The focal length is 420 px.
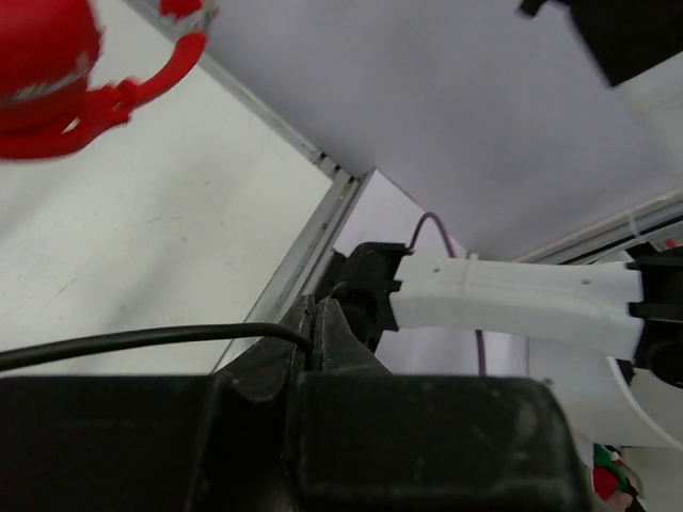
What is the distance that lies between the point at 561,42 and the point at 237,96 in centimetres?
41.4

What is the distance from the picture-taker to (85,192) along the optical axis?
422 millimetres

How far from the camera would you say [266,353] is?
0.092 m

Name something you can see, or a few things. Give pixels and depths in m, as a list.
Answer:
- red cup [43,64]: 0.124 m

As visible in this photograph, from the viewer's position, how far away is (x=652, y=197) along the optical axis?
1.784 ft

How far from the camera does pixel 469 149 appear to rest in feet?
1.976

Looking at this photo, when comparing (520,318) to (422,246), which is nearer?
(520,318)

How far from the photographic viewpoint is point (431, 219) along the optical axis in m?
0.726

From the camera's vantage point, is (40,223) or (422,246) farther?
(422,246)

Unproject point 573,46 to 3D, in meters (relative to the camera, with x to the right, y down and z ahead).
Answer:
(0.266, -0.237, 0.459)

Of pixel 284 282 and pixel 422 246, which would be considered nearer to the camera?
pixel 284 282

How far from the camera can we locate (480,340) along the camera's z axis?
2.167ft

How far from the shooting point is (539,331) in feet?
1.144

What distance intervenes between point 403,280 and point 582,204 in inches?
14.48

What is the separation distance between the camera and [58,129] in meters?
0.148

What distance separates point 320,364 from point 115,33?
0.592 meters

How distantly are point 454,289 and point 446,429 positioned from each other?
1.148 ft

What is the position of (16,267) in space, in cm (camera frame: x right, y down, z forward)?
(-27.9, 0.6, 36.5)
